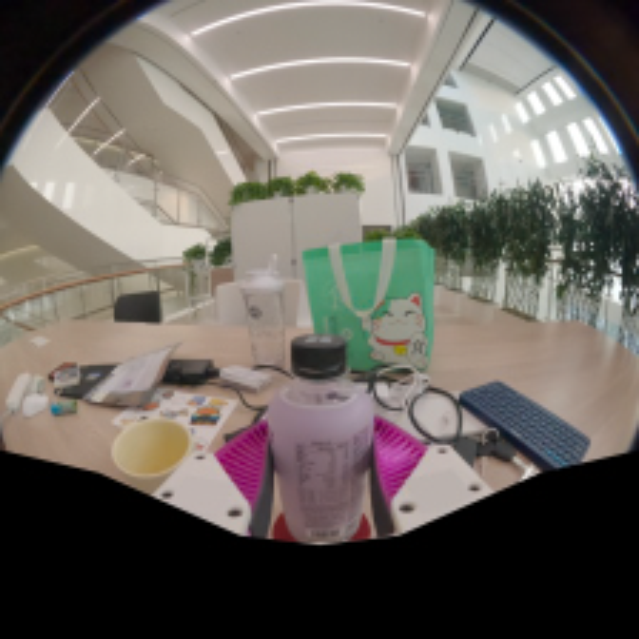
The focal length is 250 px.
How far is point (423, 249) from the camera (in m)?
0.426
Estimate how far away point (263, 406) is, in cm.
38.9
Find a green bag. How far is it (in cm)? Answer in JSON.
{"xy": [377, 295], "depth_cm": 45.6}
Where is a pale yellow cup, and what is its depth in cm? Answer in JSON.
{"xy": [146, 452], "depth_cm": 18.7}
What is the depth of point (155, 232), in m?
3.760
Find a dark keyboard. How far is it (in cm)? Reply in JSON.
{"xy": [503, 406], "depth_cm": 30.1}
